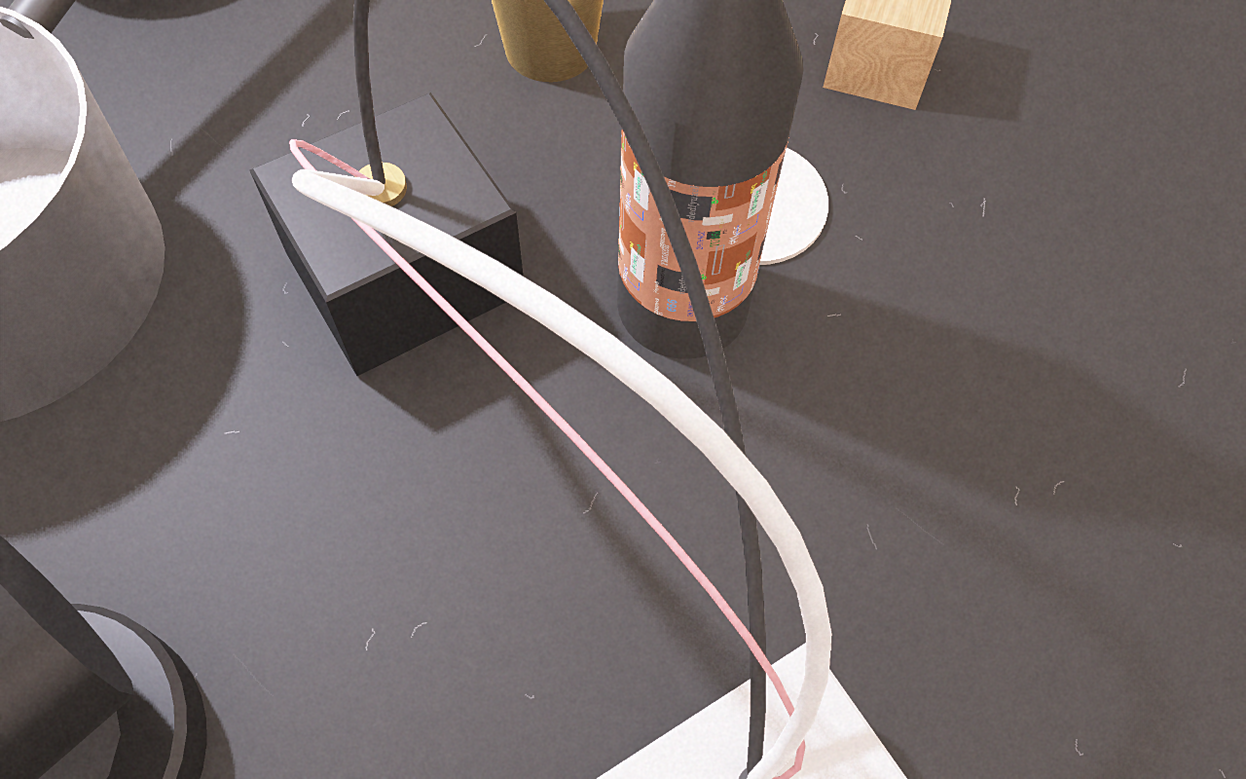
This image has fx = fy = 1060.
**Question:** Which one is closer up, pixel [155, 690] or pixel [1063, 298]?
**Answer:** Pixel [155, 690], by the look of it.

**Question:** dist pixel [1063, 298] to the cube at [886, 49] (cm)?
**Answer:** Looks like 18.6 cm.

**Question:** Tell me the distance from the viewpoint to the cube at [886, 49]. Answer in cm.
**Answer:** Looks like 65.0 cm.

